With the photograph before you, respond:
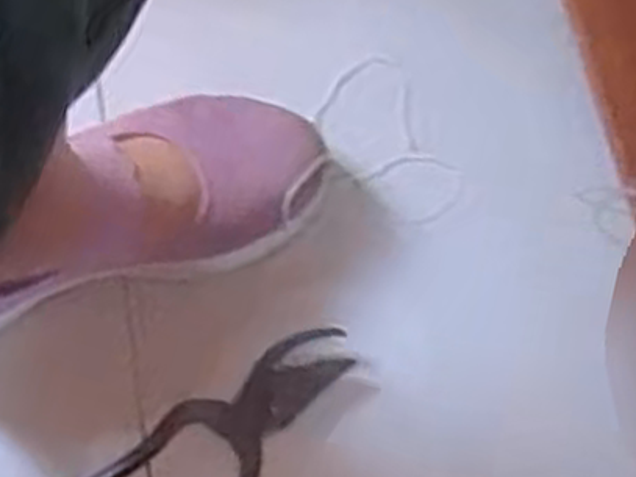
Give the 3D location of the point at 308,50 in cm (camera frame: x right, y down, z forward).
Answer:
(-0.6, -11.2, 69.5)

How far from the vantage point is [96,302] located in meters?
0.739

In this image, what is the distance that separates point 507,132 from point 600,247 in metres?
0.083

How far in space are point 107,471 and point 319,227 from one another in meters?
0.182

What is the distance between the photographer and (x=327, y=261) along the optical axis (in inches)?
26.21

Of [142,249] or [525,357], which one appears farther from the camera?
[525,357]

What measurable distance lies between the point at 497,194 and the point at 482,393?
0.364ft

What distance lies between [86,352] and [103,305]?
36 mm

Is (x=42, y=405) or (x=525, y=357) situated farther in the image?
(x=42, y=405)

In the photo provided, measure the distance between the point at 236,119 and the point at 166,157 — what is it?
2.14 inches

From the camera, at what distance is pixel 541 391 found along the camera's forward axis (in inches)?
25.36

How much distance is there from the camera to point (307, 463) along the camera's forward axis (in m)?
0.628

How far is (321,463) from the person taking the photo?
0.629 metres

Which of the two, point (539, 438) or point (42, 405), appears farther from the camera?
point (42, 405)

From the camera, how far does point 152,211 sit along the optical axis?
569mm

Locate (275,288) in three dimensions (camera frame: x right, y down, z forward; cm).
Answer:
(-2.4, 2.8, 66.3)

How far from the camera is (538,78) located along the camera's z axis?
0.677 meters

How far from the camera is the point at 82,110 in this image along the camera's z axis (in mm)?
648

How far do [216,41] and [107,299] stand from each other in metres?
0.179

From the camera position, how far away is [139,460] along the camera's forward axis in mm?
610

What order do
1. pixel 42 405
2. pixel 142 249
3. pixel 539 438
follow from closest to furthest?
1. pixel 142 249
2. pixel 539 438
3. pixel 42 405

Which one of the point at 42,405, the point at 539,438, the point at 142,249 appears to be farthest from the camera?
the point at 42,405

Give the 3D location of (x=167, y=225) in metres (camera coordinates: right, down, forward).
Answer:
(-0.074, -0.006, 0.574)
